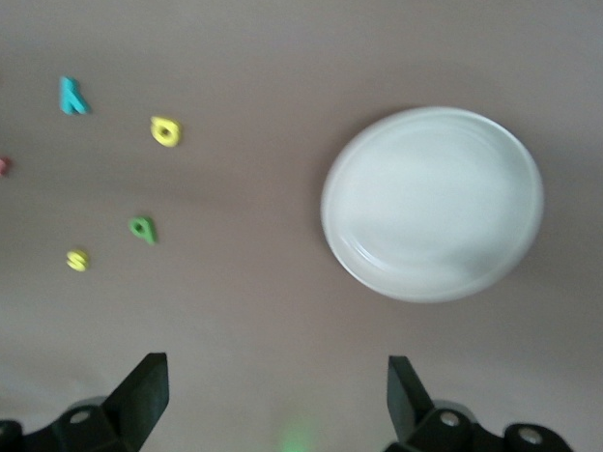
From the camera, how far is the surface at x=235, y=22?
0.326 metres.
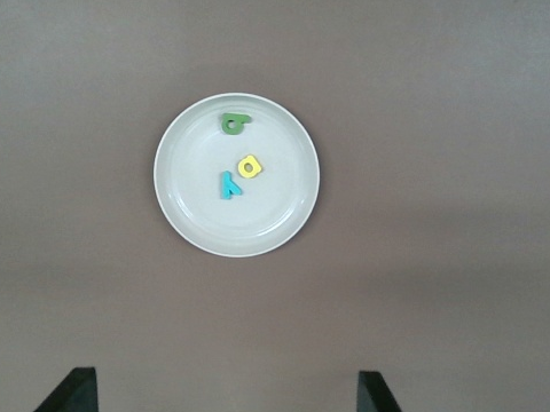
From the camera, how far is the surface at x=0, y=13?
0.507 metres.
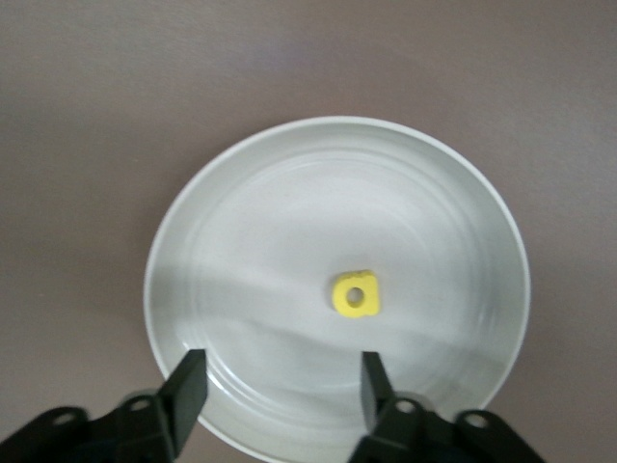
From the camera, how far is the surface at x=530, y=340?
0.224 metres.
